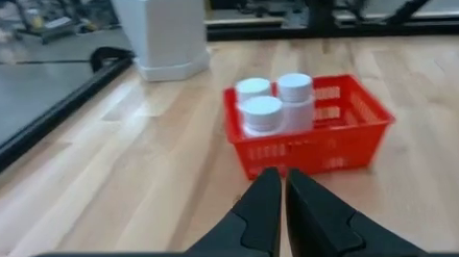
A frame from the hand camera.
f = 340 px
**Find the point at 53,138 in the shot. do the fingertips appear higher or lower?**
lower

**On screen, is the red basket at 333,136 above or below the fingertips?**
above

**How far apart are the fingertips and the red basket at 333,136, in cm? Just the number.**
20.7

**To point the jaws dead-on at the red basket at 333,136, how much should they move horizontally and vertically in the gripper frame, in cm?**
right by 6.2, then down by 6.0

